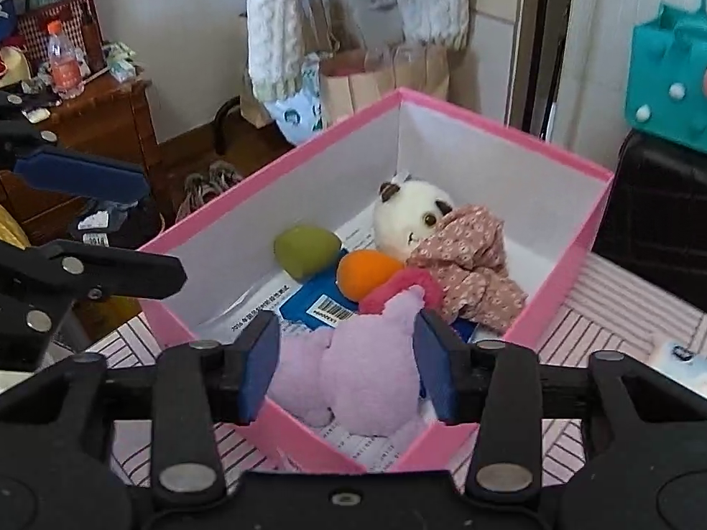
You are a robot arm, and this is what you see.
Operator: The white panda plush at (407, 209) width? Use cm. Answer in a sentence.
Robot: A grasp on the white panda plush at (407, 209) requires a jaw opening of about 6.1 cm.
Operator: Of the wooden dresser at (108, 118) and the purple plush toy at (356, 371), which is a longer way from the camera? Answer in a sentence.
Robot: Depth comparison of the wooden dresser at (108, 118) and the purple plush toy at (356, 371): the farther is the wooden dresser.
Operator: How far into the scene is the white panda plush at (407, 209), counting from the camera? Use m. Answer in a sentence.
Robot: Measured from the camera, the white panda plush at (407, 209) is 0.398 m away.
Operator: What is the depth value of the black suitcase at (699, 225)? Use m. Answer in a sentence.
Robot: Looking through the camera, the black suitcase at (699, 225) is about 0.787 m away.
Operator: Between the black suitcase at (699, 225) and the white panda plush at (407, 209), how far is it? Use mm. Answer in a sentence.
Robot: Between the white panda plush at (407, 209) and the black suitcase at (699, 225), the distance is 693 mm.
